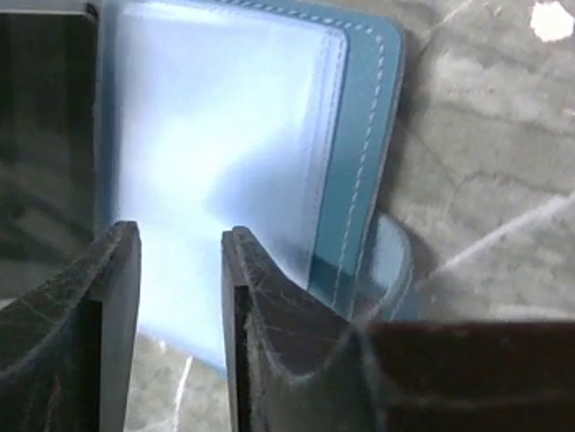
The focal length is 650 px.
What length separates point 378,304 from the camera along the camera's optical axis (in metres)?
0.153

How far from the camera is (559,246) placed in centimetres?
13.1

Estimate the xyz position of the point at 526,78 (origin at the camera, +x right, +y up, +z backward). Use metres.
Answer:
(0.044, 0.026, -0.124)

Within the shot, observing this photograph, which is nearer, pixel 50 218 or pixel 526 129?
pixel 526 129

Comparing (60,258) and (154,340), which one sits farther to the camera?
(154,340)

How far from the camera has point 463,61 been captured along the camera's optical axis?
0.128 metres

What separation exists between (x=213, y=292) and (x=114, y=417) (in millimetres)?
55

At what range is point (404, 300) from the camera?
5.98 inches

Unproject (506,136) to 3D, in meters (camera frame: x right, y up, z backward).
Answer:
(0.042, 0.016, -0.129)

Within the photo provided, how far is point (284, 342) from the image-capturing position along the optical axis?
82mm

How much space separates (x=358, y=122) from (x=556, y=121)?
0.119 ft

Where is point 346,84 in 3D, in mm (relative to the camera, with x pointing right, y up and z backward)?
(12, 27, -134)

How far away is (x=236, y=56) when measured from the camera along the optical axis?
0.146 meters

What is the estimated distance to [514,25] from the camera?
0.122 metres

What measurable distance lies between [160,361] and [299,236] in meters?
0.080

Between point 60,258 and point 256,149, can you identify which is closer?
point 256,149

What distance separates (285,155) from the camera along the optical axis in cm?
14.8

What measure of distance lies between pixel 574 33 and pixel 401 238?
0.174ft

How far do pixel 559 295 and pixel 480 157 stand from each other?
0.031 meters

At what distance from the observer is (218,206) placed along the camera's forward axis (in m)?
0.163

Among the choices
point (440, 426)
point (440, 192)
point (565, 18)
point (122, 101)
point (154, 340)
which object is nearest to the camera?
point (440, 426)

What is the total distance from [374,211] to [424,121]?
0.023 metres

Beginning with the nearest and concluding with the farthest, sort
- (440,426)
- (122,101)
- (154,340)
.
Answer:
(440,426), (122,101), (154,340)
